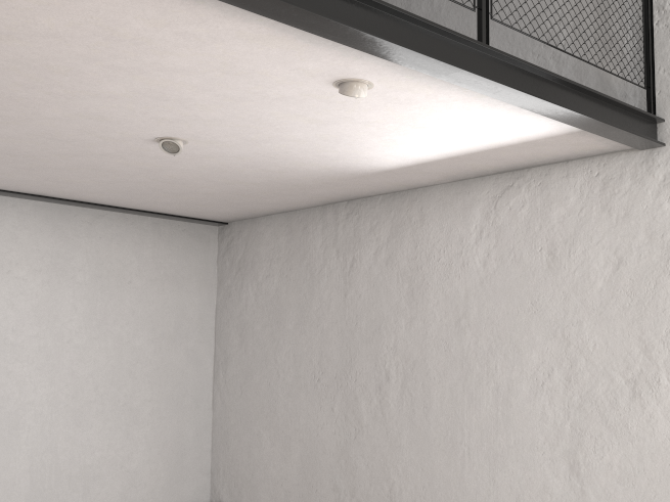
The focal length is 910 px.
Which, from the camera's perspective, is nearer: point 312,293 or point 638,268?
point 638,268

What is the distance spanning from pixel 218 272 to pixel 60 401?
170 cm

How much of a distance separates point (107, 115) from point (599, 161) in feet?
8.82

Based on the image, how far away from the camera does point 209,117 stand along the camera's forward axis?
14.8ft

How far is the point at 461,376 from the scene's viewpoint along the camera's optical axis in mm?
5712

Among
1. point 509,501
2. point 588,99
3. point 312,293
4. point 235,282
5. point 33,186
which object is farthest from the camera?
point 235,282

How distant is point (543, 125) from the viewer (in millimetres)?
4508

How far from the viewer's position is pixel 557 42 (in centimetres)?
541

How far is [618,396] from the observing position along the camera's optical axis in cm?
488

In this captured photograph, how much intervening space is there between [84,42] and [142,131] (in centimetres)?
131

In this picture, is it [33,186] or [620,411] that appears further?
[33,186]

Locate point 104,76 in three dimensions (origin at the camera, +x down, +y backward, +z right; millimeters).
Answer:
(-741, -3932, -971)

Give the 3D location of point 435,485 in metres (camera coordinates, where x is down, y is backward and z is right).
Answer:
(1.50, -5.78, 0.64)

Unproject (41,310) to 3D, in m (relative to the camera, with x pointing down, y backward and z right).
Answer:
(0.43, -6.77, -2.13)

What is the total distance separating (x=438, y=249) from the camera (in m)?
5.96

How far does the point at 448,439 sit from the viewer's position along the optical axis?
5.74 meters

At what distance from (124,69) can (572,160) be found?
2.67 meters

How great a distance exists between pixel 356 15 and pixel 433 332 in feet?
9.83

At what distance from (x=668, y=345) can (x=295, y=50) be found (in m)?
2.57

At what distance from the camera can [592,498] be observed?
16.2 feet

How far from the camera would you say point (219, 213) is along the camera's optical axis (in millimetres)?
7285

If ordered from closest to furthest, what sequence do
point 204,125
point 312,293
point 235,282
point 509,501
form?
point 204,125 < point 509,501 < point 312,293 < point 235,282

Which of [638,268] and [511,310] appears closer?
[638,268]
